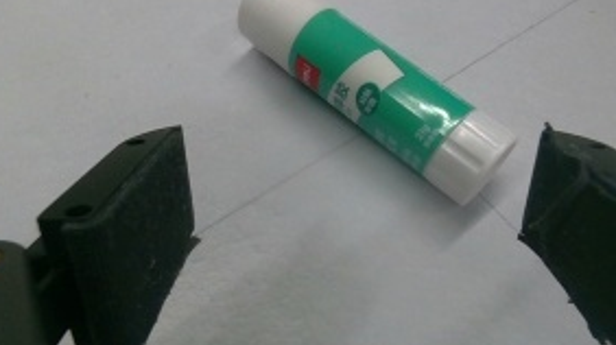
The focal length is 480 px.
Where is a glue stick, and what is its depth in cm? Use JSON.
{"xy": [448, 140], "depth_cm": 12.9}
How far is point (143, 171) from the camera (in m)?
0.085
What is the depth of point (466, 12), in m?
0.182
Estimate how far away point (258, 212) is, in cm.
14.3
